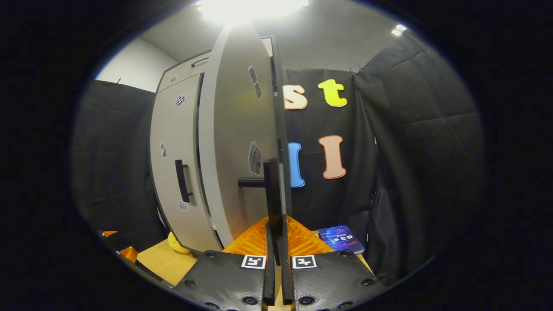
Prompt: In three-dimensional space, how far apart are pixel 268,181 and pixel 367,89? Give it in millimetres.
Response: It's about 1048 mm.

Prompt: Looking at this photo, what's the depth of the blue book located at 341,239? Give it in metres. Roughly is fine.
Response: Around 0.57 m.

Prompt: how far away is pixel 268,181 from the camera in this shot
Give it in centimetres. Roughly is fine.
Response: Close to 11 cm.

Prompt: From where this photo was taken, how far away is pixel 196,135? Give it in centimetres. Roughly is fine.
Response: Roughly 35 cm from the viewpoint.

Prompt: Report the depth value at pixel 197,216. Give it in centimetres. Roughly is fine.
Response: The depth is 37 cm.

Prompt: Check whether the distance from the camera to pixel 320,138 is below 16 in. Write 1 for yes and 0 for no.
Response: 0

